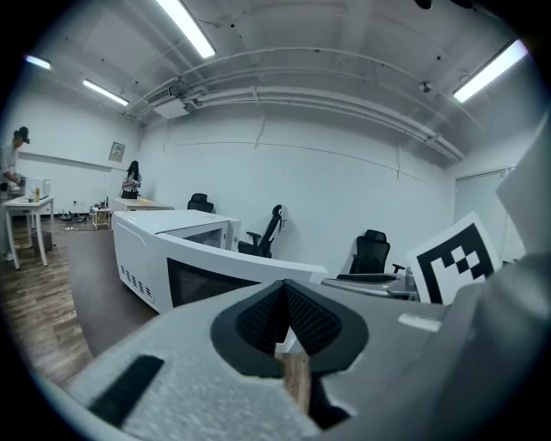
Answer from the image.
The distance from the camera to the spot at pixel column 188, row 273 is 21.3 centimeters.
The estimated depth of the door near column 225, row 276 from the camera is 21.1 centimeters.
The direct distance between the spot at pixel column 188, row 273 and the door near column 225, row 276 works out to 8.1 centimeters.
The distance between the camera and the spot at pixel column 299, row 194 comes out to 197.9 centimeters.
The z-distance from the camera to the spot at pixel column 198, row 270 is 21.2 centimeters.
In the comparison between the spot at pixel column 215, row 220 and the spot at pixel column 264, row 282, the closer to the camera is the spot at pixel column 264, row 282.
